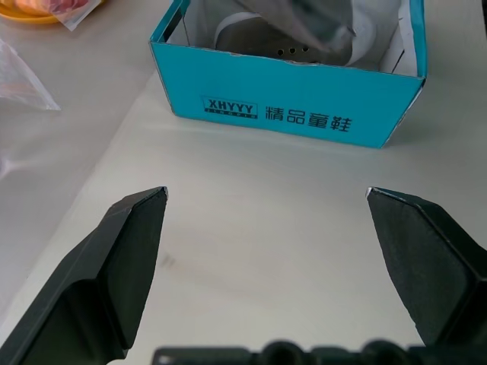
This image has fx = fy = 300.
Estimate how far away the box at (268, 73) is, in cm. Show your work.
Physical size ≈ 18.9 cm
Edges: (159, 73), (426, 73)
Size in pixels = 426 − 159 = 267 px
Distance = focal length × physical size ÷ size in pixels = 300 × 18.9 ÷ 267 = 21.2 cm
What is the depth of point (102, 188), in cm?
25.2
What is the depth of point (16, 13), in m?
0.317
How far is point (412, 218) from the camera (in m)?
0.079
